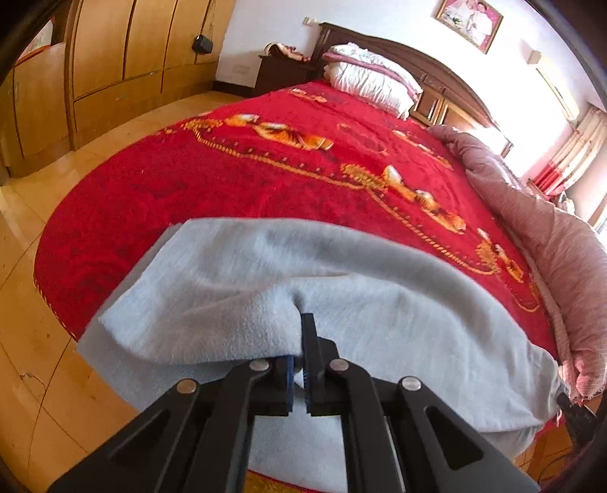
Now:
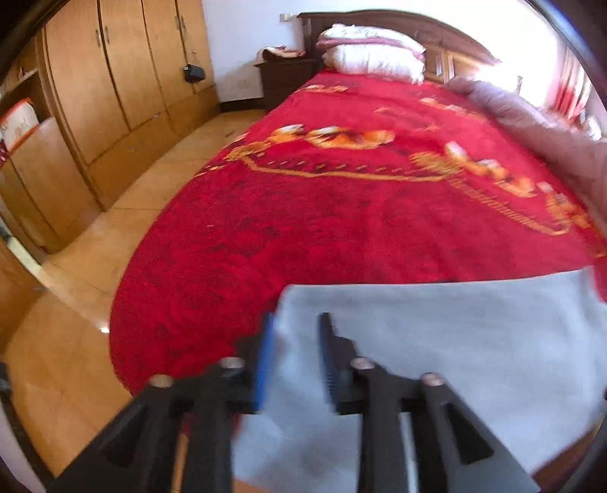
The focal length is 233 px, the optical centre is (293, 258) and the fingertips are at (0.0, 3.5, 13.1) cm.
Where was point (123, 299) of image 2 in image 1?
[59, 210]
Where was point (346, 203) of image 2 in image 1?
[252, 180]
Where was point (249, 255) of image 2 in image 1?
[157, 197]
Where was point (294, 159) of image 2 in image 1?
[232, 139]
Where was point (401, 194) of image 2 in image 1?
[307, 186]
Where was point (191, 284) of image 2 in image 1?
[108, 206]
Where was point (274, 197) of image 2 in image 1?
[199, 162]
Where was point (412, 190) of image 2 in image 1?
[319, 187]
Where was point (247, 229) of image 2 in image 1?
[165, 179]
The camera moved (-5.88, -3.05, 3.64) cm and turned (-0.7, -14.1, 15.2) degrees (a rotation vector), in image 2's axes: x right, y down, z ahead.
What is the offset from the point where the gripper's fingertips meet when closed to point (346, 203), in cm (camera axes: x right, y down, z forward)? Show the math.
Match in image 1: (252, 180)
Lens distortion: too large to triangulate
Depth ≈ 21.5 cm
Right of the camera ≈ 5.1 cm
Down from the camera ≈ -5.3 cm
Offset = (right, down, depth) − fingertips = (5.1, -5.3, 21.5) − (0.0, 3.5, 13.1) = (5.1, -8.8, 8.4) cm
If I closed now, would that point be between the fingertips? no
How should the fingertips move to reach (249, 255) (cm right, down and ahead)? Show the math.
Match in image 1: (157, 197)
Lens distortion: too large to triangulate
Depth ≈ 18.6 cm
Right of the camera = (x − centre x) × depth / focal length = (249 − 293) × 18.6 / 233 = -3.5 cm
Down from the camera = (y − centre y) × depth / focal length = (255 − 258) × 18.6 / 233 = -0.2 cm
Offset = (right, down, depth) − fingertips = (-3.5, -0.2, 18.6) − (0.0, 3.5, 13.1) = (-3.5, -3.7, 5.5) cm
If I closed now, would that point be between the fingertips? no
